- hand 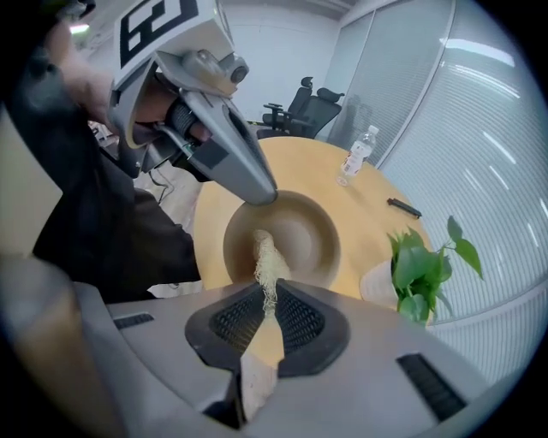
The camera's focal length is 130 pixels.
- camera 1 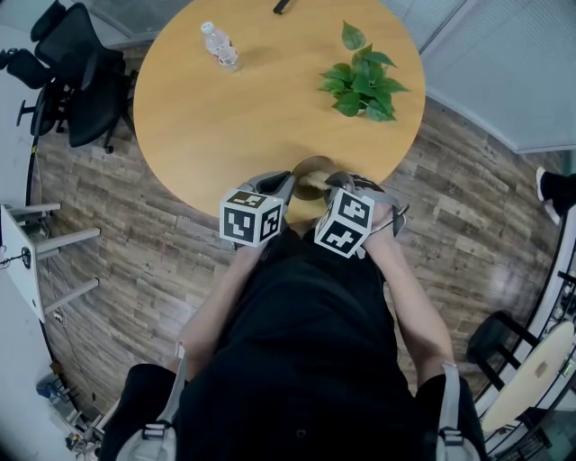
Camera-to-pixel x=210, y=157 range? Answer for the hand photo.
roughly 7.4 cm
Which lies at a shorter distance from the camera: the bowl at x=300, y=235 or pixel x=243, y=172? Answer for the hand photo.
pixel x=243, y=172
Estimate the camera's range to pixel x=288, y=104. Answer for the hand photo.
roughly 204.7 cm
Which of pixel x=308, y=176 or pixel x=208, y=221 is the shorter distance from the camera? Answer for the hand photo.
pixel x=208, y=221
